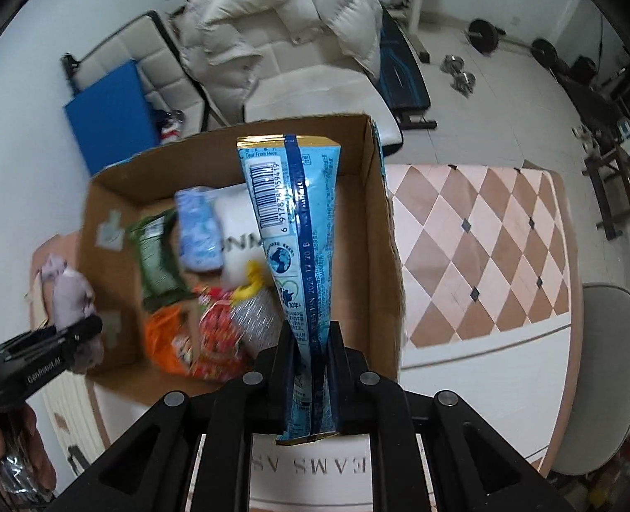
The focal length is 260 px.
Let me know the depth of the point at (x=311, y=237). Maybe 87 mm.
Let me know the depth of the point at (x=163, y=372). Maybe 244 mm.
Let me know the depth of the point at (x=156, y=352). Maybe 249 mm.
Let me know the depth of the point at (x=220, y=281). Maybe 261 mm.
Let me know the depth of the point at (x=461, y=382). Maybe 251 mm.
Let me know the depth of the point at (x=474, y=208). Maybe 279 mm.
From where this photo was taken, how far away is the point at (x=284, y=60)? Maybe 631 mm.
